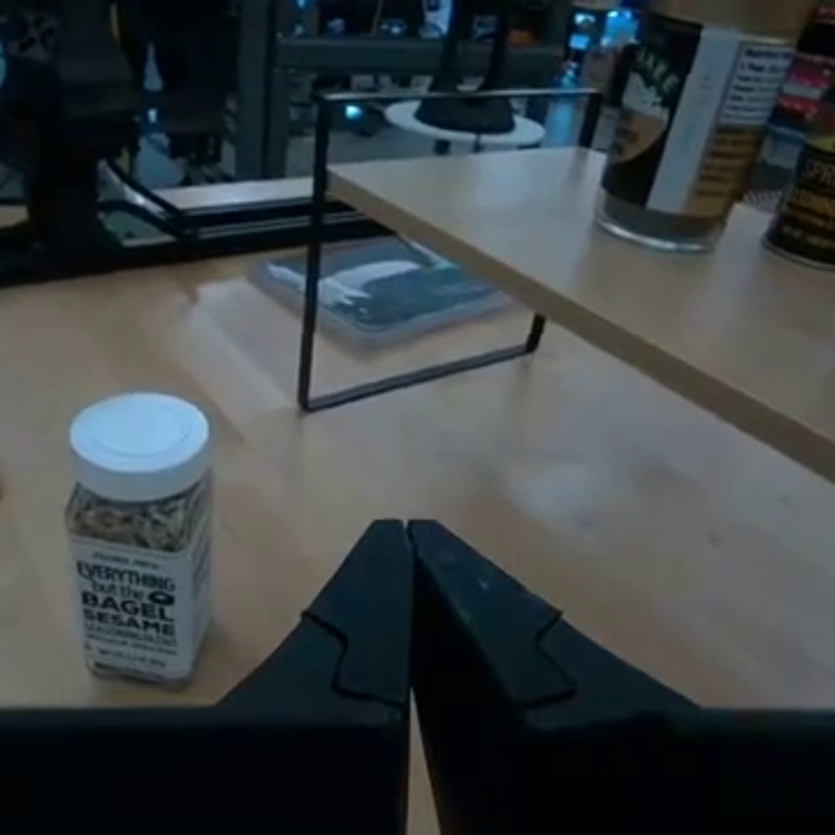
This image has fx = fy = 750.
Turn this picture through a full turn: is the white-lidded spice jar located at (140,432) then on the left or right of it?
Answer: left
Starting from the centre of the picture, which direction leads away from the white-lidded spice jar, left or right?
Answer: right
